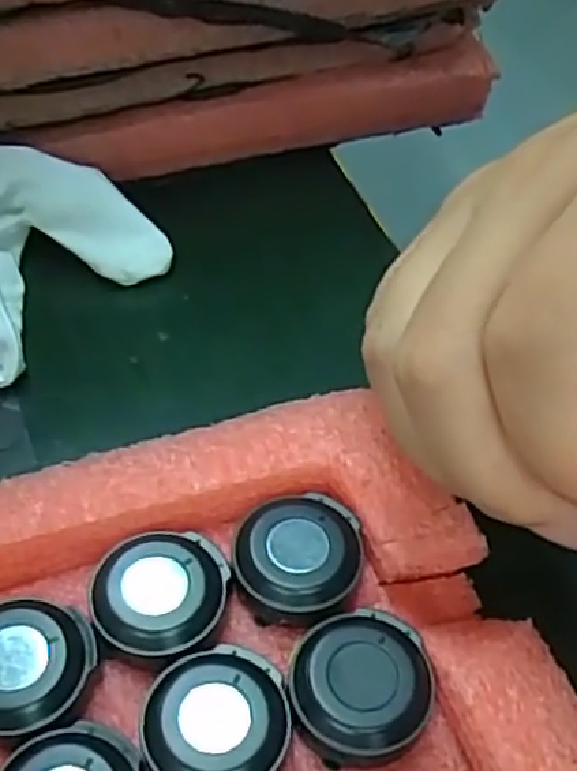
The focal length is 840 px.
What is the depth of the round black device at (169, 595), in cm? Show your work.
Edge pixels: (89, 595), (228, 595)
Real span ~ 3.1 cm
Span in the image = 228 - 89 = 139 px
Distance from the camera = focal length * real span / span in the image = 840 * 3.1 / 139 = 18.7 cm
